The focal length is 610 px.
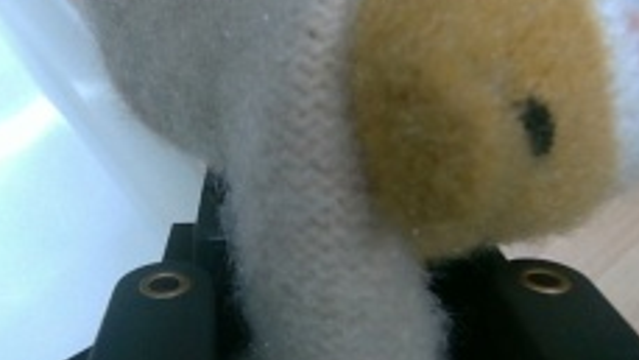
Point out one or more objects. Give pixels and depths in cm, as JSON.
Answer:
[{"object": "toy", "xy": [467, 79], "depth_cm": 6.5}]

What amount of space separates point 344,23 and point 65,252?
217 millimetres

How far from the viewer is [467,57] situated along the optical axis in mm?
65

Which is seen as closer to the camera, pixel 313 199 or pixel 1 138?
pixel 313 199

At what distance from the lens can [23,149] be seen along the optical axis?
0.254m

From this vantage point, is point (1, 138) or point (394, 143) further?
point (1, 138)

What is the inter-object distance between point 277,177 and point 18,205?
0.708ft

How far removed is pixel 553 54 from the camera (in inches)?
2.52

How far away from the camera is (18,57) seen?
0.861 feet

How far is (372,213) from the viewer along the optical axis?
0.235ft

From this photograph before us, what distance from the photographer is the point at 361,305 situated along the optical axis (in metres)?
0.072

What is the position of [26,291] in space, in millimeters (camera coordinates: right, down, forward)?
(-122, 46, 241)

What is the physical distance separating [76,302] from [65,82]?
0.098 meters

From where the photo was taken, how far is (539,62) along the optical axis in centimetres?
6.4

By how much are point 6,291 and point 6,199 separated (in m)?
0.039

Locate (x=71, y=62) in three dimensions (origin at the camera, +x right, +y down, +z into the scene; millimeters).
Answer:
(-112, -53, 267)

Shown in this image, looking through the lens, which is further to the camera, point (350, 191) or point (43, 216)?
point (43, 216)

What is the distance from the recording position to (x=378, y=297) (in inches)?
2.86
